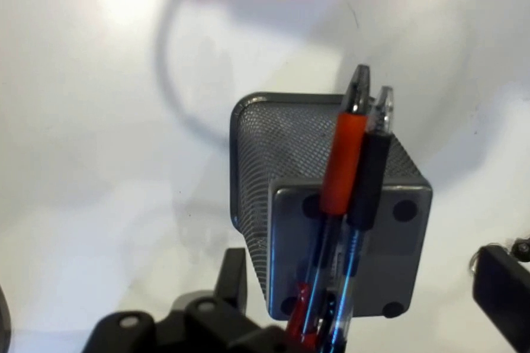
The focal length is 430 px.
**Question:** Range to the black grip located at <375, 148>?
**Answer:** 15.5 cm, roughly.

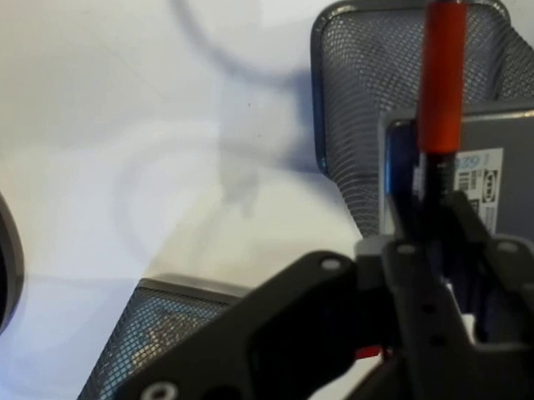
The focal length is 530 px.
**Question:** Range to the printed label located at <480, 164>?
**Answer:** 17.2 cm, roughly.

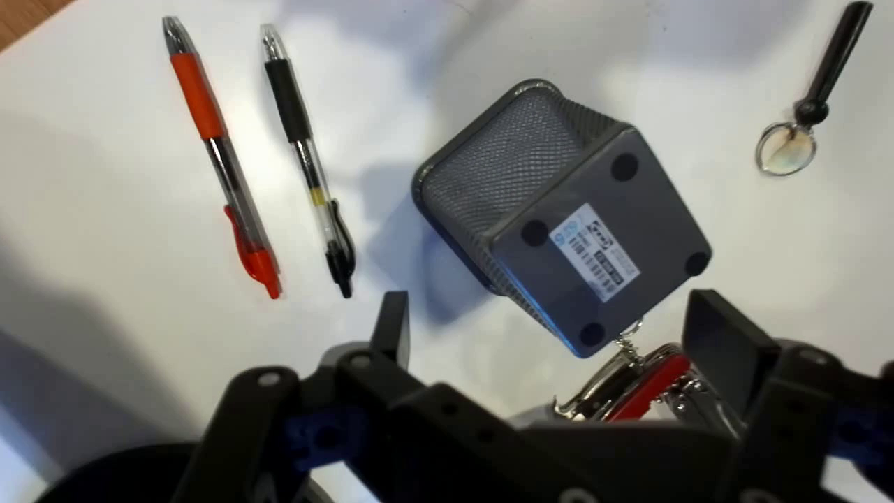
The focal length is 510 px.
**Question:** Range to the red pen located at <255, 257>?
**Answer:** 26.5 cm, roughly.

